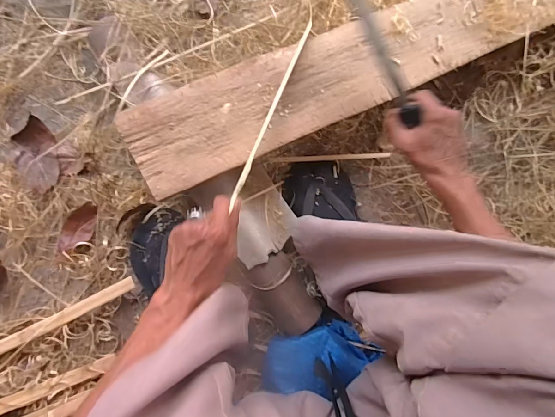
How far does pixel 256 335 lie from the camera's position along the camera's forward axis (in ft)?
1.951

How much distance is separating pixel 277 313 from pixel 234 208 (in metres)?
0.207

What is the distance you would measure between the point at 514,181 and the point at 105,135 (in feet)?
2.299

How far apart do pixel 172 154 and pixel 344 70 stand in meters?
0.270

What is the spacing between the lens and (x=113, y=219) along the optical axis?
1.818 feet

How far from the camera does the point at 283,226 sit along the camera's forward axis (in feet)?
1.797

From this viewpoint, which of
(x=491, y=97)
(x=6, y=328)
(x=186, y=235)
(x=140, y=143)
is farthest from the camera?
(x=491, y=97)

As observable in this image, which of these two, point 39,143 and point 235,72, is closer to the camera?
point 235,72

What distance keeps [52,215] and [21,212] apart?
0.133 ft

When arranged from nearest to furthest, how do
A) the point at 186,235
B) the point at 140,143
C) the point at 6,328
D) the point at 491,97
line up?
the point at 186,235
the point at 140,143
the point at 6,328
the point at 491,97

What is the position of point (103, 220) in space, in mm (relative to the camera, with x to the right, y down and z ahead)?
(-276, 17, 549)

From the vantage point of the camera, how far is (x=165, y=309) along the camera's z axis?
0.378 meters

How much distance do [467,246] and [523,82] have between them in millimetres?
538

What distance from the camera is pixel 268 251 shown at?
0.514 m

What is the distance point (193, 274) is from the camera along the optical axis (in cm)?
38.7

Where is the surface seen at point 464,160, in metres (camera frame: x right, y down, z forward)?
(0.325, -0.085, 0.599)

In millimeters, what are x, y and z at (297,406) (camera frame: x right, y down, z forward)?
(21, 212, 387)

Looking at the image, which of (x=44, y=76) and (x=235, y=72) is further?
(x=44, y=76)

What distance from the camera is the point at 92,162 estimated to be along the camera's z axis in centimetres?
54.2

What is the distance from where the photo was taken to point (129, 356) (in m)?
0.346

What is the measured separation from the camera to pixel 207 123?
458mm

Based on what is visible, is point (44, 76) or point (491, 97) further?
point (491, 97)

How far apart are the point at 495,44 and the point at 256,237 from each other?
1.581 feet
